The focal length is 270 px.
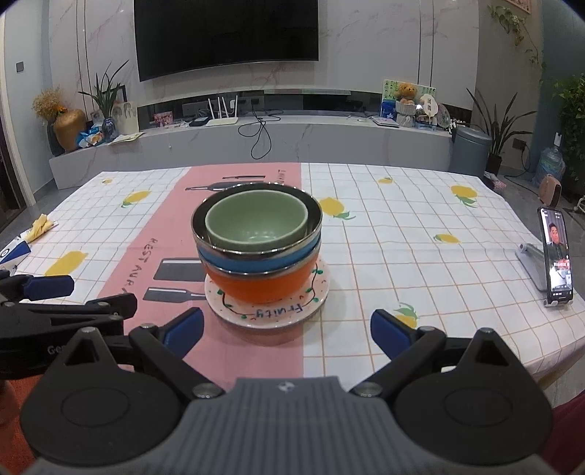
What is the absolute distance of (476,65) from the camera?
1.272m

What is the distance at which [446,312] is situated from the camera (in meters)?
0.291

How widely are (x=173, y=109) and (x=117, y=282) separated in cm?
177.6

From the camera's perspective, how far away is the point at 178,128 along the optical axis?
1.560m

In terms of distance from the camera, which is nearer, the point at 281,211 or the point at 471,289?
the point at 281,211

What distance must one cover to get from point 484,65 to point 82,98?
310.3 cm

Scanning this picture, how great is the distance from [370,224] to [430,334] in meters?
0.381

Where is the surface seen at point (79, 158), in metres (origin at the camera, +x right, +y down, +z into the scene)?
(-1.627, -0.686, 1.598)

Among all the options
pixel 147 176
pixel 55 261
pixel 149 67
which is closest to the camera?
pixel 55 261

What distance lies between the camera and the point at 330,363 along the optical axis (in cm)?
25.3

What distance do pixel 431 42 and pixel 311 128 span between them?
3.548 ft

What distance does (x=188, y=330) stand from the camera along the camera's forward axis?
0.113 meters

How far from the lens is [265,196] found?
0.289m

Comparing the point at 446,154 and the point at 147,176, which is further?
the point at 446,154

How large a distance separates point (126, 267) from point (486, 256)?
582mm

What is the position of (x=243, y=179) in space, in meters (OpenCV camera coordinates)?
(-0.099, -0.147, 0.589)

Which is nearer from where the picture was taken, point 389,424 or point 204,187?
point 389,424

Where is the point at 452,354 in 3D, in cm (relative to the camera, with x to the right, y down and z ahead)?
(5.8, 3.9, 7.9)

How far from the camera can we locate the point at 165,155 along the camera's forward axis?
5.271 feet

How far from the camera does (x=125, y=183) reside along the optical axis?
0.631m

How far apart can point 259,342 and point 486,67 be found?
2242 mm

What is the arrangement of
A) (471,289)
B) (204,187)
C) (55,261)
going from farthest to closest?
(204,187) → (55,261) → (471,289)

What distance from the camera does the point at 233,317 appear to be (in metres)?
0.270
